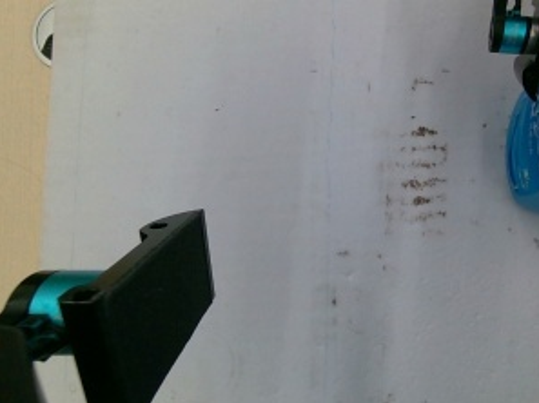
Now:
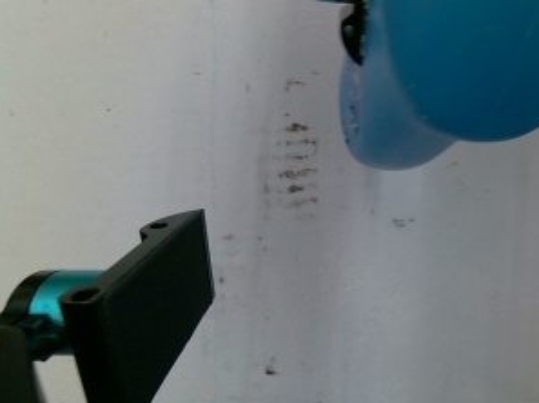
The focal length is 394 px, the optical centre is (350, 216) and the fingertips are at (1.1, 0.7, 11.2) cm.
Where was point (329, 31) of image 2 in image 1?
[462, 26]
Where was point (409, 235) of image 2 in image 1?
out of view
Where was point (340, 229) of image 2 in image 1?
[472, 248]
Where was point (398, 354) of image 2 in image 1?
out of view
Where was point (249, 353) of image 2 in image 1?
[363, 386]
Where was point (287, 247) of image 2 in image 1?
[410, 267]
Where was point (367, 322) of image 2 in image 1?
[502, 357]
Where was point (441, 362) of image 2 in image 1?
out of view
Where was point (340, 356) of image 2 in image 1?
[469, 397]
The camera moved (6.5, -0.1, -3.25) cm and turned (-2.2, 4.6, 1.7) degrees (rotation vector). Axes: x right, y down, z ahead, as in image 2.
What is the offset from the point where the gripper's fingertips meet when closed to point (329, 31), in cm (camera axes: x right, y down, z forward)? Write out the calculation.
Same point in image 1: (462, 26)
Lens distortion: small
With the camera's turn undone = (462, 26) rotated by (2.2, -4.6, -1.7) degrees = (424, 8)
Disparity in x = 424 − 329 = 95 px
Pixels from centre = 424 − 350 = 74 px
Depth = (focal length × move right − pixels from centre × move ahead) / disparity = (394 × 6.5 − 74 × (-3.25)) / 95 = (2561 − (-240.5)) / 95 = 2801.5 / 95 = 29.5 cm
Right of the camera = (x − centre x) × depth / focal length = (329 − 350) × 29.5 / 394 = -1.6 cm
Down from the camera = (y − centre y) × depth / focal length = (31 − 216) × 29.5 / 394 = -13.9 cm
From the fingertips = (right, down, depth) − fingertips = (-1.6, -13.9, 29.5) − (1.1, 0.7, 11.2) = (-2.7, -14.6, 18.3) cm
Between the fingers? no
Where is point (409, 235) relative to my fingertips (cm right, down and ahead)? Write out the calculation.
Same point in image 1: out of view, so can't triangulate
Depth by eye ≈ 29.0 cm
Right of the camera = (x − centre x) × depth / focal length = (409 − 350) × 29.0 / 394 = 4.3 cm
Down from the camera = (y − centre y) × depth / focal length = (235 − 216) × 29.0 / 394 = 1.4 cm
From the fingertips = (right, down, depth) − fingertips = (4.3, 1.4, 29.0) − (1.1, 0.7, 11.2) = (3.2, 0.7, 17.8) cm
Between the fingers? no
